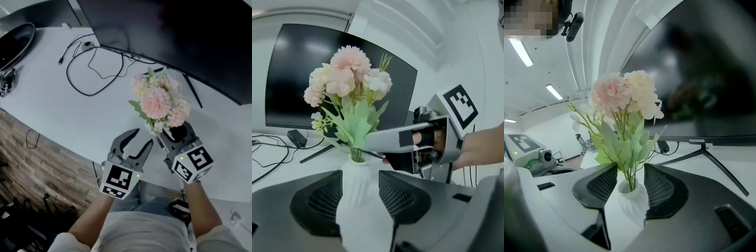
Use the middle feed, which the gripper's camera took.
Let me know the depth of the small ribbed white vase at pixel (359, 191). 13.4 centimeters.
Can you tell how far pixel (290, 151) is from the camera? 22.9 centimeters.
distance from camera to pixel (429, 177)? 11.1 centimeters.
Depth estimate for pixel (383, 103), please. 37.3 centimeters.
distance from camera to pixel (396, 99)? 40.4 centimeters.
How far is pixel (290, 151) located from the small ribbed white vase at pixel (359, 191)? 31.1 centimeters.
